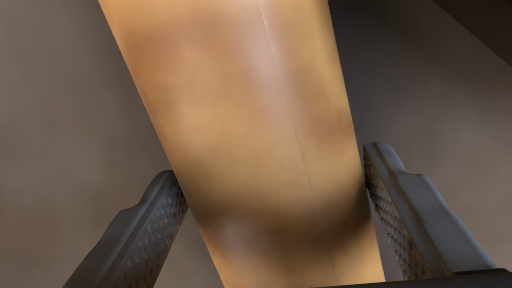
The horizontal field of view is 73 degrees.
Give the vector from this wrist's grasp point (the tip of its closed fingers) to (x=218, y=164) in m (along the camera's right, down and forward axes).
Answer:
(-0.018, -0.008, -0.050)

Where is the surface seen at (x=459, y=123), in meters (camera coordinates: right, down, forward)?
(0.095, -0.010, 0.161)

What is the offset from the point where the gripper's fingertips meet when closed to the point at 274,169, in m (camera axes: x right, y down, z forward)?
(-0.001, -0.007, -0.051)

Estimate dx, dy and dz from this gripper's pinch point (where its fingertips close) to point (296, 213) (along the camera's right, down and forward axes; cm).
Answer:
(0.6, 0.7, -4.5)

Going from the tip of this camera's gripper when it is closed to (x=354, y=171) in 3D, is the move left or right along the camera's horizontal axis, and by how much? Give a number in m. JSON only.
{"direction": "right", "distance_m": 0.027}

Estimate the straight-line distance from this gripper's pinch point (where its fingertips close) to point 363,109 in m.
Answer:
0.054

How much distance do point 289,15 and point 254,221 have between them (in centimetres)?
6.1

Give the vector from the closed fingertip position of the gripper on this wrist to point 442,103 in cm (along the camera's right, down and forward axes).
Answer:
(7.9, -3.3, 0.6)

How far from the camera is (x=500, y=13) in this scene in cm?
9.7

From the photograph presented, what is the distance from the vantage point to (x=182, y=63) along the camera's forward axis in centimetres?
9.0

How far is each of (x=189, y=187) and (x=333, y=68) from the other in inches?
2.35

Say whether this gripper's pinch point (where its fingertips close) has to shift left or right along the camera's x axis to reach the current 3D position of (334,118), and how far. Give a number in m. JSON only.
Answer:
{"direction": "right", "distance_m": 0.018}

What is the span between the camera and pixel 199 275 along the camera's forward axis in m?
0.211

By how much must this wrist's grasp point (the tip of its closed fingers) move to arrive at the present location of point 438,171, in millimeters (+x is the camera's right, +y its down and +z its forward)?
(84, -1, 20)

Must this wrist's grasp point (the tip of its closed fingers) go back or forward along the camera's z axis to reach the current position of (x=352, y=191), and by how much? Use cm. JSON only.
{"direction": "back", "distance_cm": 3.5}

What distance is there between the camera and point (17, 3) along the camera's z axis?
15.4 centimetres

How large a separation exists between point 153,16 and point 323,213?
7.5 cm

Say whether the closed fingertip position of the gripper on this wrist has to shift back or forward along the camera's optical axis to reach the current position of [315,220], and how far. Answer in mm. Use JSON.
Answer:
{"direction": "back", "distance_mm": 43}

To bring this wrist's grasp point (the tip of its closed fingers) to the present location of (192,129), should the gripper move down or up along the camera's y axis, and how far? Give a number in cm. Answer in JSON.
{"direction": "up", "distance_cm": 1.8}

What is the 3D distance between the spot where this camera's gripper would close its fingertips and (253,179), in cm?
5.1
